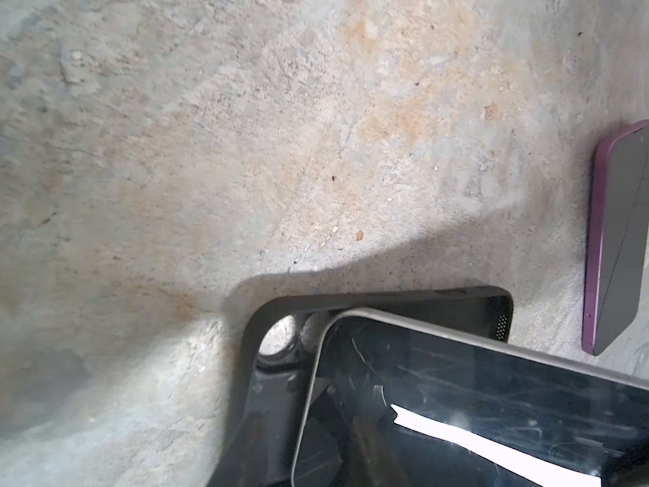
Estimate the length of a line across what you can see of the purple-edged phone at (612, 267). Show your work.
Actual size ≈ 15.0 cm
Opposite edges: (604, 349), (628, 126)
Size in the image = √((628 - 604)² + (349 - 126)²) = 224 px
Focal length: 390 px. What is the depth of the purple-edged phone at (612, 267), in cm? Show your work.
Distance from the camera = focal length × actual size / size in the image = 390 × 15.0 / 224 = 26.1 cm
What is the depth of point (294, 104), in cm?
12.5
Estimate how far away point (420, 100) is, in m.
0.155
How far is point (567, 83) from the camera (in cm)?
21.1
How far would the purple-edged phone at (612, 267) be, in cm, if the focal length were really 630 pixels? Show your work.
Distance from the camera = focal length × actual size / size in the image = 630 × 15.0 / 224 = 42.2 cm
